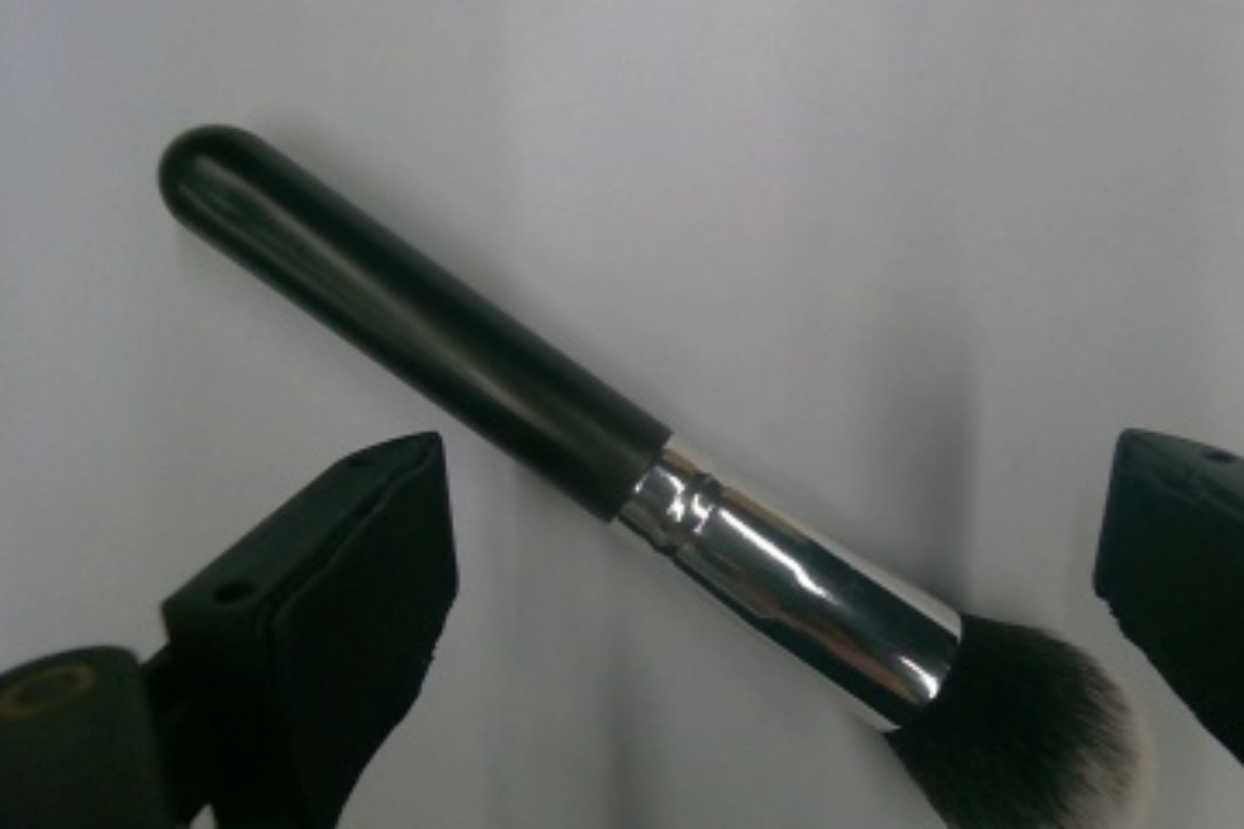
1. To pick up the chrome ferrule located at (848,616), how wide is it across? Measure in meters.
0.016 m.
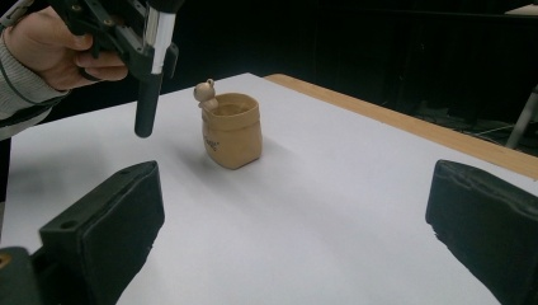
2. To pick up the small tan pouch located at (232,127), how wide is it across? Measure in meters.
0.076 m.
